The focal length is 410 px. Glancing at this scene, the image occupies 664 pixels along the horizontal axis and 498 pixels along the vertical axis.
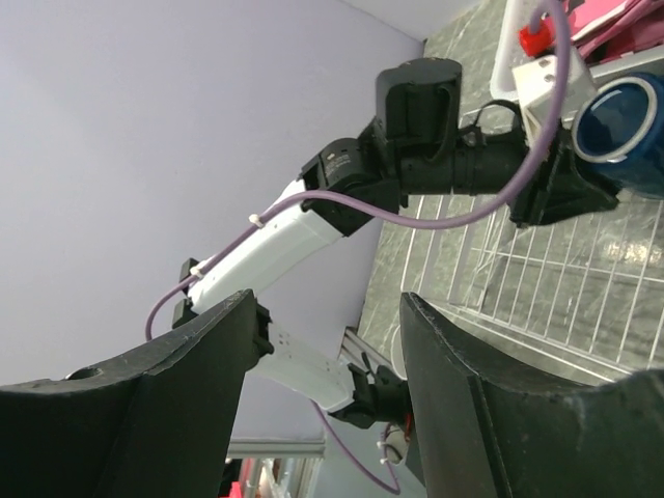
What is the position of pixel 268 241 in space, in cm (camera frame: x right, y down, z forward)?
(-7.0, -0.6, 39.8)

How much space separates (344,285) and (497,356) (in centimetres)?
89.9

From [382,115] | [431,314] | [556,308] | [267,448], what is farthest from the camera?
[267,448]

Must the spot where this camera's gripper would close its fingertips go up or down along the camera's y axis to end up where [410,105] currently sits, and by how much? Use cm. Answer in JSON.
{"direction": "up", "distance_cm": 13.1}

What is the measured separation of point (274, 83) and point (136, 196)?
1.201 ft

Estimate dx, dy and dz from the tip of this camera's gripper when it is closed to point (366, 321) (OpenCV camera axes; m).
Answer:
(0.066, 0.149, 0.771)

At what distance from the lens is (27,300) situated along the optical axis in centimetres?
74.0

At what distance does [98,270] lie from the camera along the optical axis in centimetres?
77.9

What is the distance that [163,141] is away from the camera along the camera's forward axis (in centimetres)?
79.8

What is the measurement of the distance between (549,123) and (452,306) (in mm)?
413

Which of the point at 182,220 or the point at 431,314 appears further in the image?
the point at 182,220

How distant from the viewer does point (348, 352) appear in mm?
962

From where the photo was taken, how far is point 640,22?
337 mm

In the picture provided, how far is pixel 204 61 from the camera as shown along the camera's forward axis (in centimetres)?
81.0

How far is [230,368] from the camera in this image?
0.118m

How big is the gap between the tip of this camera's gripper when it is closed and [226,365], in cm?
4.7

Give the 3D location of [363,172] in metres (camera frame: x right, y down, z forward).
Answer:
(0.020, -0.062, 0.342)

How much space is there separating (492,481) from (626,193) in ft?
1.584

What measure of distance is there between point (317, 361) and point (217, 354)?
504 millimetres

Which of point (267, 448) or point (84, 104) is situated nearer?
point (84, 104)

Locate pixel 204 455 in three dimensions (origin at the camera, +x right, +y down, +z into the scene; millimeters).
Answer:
(-32, 50, 97)

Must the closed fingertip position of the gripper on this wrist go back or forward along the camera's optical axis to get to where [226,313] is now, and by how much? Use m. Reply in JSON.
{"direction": "back", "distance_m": 0.035}

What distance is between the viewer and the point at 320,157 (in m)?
0.390

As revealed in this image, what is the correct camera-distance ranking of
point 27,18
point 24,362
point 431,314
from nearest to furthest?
point 431,314 < point 27,18 < point 24,362

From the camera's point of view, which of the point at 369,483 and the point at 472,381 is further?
the point at 369,483

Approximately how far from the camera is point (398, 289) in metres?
0.825
